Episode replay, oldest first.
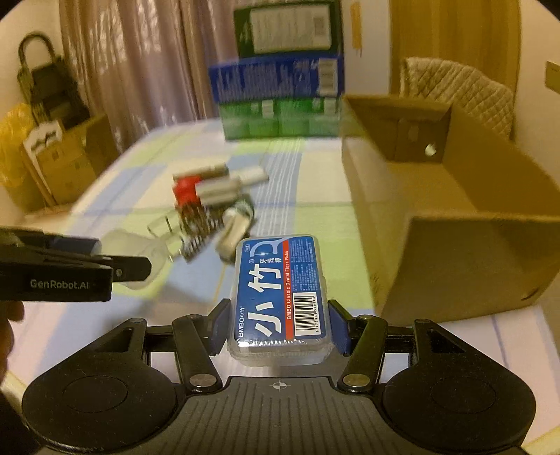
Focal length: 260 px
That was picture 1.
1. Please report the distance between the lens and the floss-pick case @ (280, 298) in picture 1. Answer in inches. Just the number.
5.1
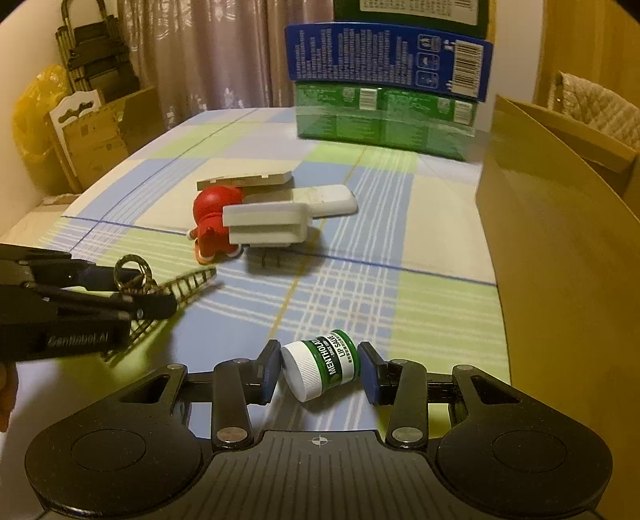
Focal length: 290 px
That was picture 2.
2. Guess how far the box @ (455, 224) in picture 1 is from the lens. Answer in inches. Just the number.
5.2
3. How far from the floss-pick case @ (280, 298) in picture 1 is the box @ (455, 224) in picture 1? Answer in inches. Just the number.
4.4
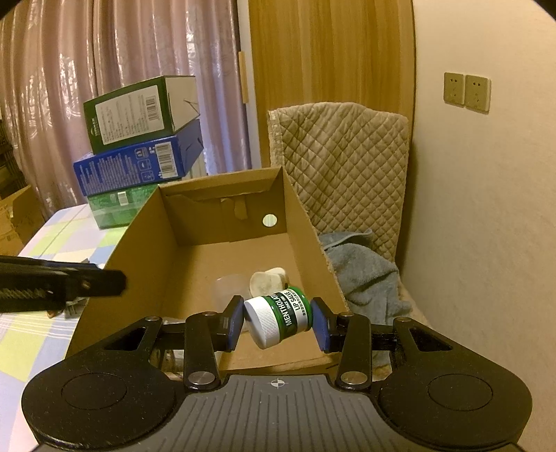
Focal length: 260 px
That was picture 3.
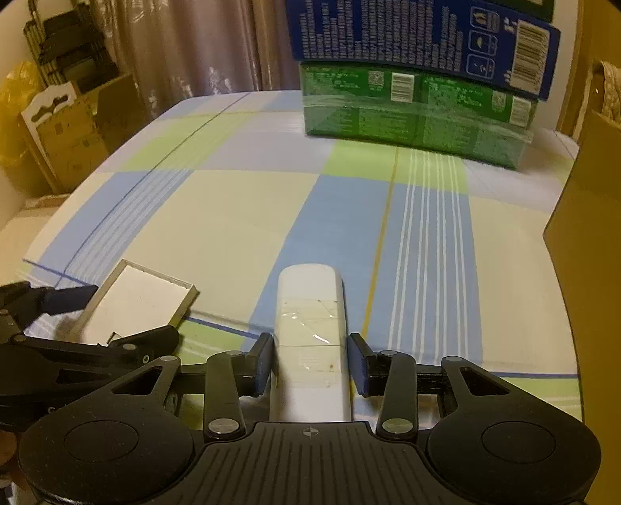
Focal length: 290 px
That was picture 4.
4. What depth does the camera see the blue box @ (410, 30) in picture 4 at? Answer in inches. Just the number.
8.4
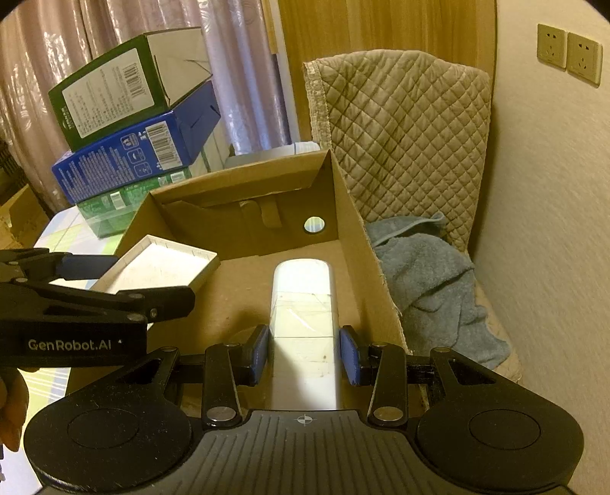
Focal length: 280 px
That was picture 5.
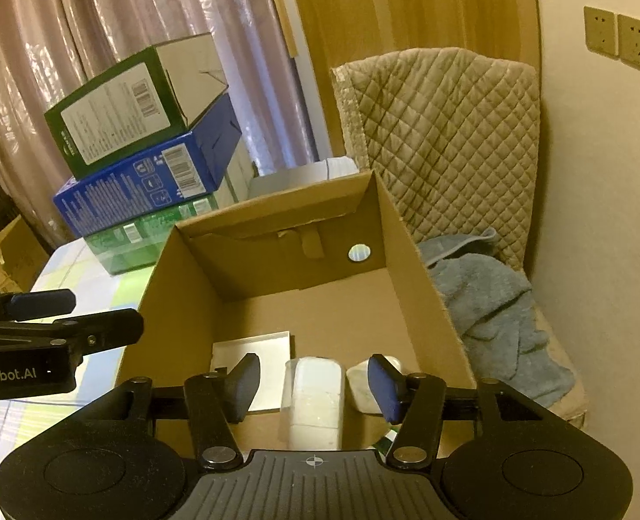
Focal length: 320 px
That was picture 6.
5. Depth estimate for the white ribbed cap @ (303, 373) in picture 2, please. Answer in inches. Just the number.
4.8
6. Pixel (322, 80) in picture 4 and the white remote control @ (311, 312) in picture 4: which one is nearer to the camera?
white remote control @ (311, 312) in picture 4
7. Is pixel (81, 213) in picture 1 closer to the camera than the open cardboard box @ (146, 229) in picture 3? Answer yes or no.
No.
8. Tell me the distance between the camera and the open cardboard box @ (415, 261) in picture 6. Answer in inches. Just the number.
8.4
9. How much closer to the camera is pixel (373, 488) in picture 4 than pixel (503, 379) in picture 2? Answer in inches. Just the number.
4.7
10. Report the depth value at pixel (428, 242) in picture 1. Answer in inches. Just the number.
5.7
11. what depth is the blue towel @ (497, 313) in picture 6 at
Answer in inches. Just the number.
21.7
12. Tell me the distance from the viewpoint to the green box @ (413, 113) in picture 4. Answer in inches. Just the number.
10.9
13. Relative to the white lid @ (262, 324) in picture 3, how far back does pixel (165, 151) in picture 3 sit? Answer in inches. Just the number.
13.4
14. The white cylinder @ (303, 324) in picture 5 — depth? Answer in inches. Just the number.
5.5
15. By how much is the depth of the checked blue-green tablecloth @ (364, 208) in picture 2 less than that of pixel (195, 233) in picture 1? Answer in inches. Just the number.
1.9
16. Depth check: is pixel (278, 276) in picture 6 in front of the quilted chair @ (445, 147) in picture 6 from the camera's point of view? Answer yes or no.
Yes.
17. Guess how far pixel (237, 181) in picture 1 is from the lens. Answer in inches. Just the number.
13.5
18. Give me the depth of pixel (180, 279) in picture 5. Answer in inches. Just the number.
6.8
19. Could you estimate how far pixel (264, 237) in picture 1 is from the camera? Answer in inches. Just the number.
6.3
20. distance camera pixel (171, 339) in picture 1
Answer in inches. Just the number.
3.4
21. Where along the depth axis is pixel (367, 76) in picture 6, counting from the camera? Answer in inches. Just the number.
18.6
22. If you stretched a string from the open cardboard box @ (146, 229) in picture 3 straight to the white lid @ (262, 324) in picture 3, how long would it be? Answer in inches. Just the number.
11.0
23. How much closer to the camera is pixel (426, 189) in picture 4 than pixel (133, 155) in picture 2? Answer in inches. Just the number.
7.8
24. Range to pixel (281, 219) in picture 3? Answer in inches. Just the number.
18.1
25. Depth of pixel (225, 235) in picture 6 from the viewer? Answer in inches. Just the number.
12.8
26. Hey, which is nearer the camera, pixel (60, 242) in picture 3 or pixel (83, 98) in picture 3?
pixel (60, 242) in picture 3
